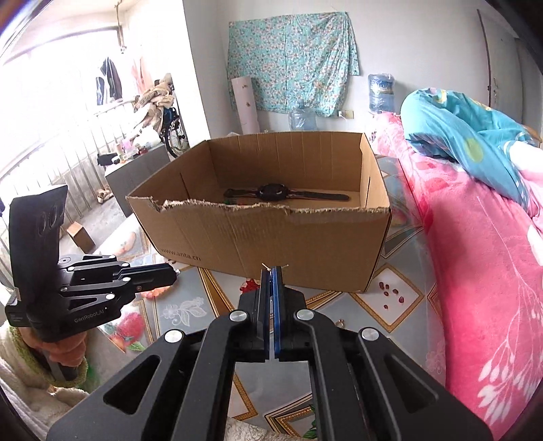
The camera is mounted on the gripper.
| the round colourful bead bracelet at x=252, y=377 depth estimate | not found |
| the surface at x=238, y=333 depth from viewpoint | 73 millimeters |
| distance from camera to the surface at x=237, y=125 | 2159 millimeters |
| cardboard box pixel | x=272, y=217 |
